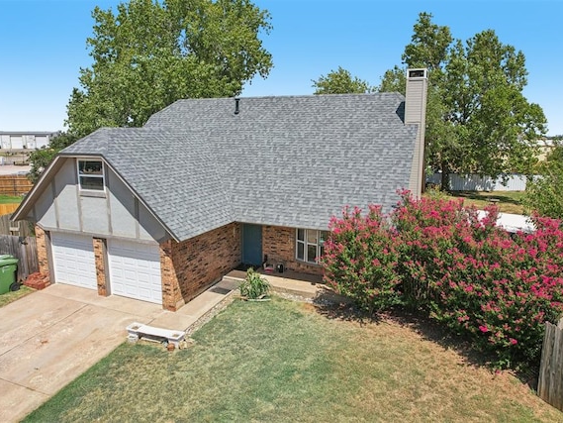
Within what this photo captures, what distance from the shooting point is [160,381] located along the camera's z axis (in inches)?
387

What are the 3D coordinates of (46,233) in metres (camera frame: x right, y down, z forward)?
(-9.35, 0.87, 15.76)

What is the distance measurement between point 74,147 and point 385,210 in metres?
11.2

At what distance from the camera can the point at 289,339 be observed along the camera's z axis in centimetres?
1180

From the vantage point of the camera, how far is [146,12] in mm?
36498

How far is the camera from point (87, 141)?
1415 centimetres

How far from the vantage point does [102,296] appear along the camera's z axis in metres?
14.9

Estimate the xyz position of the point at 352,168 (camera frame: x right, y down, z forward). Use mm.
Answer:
(2853, -1706, 16206)

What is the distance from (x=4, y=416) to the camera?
877 centimetres

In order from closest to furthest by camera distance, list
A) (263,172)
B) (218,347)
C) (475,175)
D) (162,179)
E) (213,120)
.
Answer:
(218,347), (162,179), (263,172), (213,120), (475,175)

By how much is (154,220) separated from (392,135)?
10.1m

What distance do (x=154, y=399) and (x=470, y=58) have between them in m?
42.8

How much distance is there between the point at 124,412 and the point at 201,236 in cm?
704

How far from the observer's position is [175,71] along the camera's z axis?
94.8 ft

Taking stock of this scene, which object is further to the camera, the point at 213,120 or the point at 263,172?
the point at 213,120

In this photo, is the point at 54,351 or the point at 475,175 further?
the point at 475,175

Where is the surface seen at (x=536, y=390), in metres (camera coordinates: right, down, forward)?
(5.98, 4.20, 9.56)

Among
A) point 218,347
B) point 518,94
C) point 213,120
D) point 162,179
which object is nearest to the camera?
point 218,347

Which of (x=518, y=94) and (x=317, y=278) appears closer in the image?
(x=317, y=278)

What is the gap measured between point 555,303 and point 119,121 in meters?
29.2

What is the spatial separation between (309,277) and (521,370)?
7.79 meters

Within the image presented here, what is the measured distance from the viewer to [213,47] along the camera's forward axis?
37187mm

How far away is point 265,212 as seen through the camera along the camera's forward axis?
15.8 m
